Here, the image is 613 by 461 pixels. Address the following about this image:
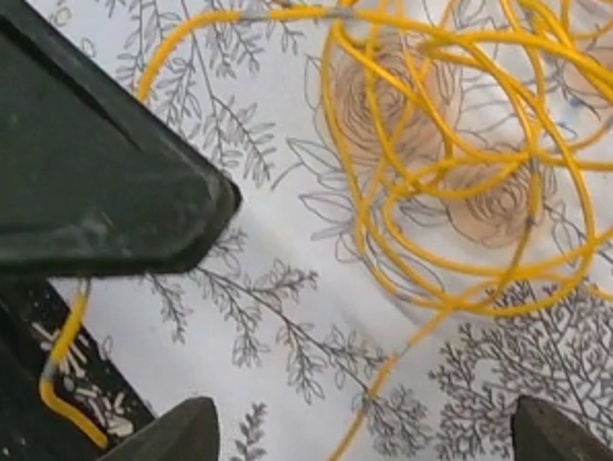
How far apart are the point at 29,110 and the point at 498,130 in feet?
0.465

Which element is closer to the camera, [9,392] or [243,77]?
[243,77]

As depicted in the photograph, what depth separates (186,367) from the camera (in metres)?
0.239

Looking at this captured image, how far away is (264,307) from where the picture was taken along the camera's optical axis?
0.232 meters

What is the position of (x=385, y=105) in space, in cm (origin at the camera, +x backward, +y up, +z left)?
(-22.7, 3.4, -2.2)

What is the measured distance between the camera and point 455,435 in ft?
0.664

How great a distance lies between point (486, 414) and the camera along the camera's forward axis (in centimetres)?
20.0

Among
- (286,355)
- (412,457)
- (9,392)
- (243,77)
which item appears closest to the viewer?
(412,457)

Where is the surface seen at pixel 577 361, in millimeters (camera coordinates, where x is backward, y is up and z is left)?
(-193, -32, -67)

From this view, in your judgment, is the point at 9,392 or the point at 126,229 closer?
the point at 126,229

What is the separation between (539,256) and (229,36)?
0.116m

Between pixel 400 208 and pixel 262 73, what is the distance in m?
0.061

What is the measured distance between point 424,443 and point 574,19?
0.116 meters

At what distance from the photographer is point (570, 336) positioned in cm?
19.5

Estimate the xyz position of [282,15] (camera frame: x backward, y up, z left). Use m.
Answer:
(-0.246, 0.063, 0.006)

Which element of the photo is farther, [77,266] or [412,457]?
[412,457]

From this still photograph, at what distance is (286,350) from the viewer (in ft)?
0.743

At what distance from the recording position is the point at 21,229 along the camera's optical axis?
9.5cm

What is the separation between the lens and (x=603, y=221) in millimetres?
197

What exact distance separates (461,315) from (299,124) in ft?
0.241

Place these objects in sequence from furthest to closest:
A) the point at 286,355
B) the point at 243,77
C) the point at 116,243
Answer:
the point at 243,77
the point at 286,355
the point at 116,243

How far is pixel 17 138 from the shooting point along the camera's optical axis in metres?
0.097

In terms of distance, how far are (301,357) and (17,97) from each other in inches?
5.50
